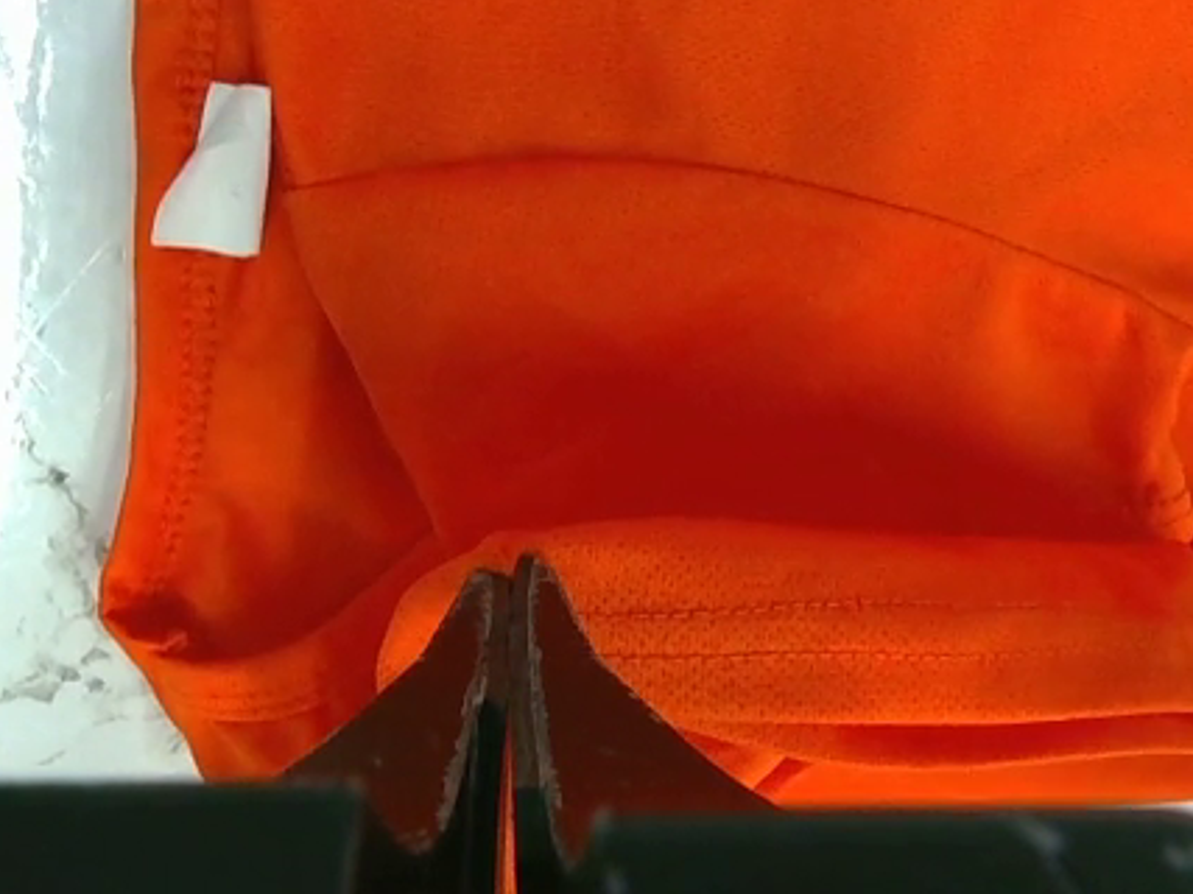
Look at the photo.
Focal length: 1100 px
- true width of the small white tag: 0.012 meters
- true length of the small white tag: 0.025 meters
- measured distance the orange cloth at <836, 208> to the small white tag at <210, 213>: 0.106 meters
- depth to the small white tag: 0.169 meters
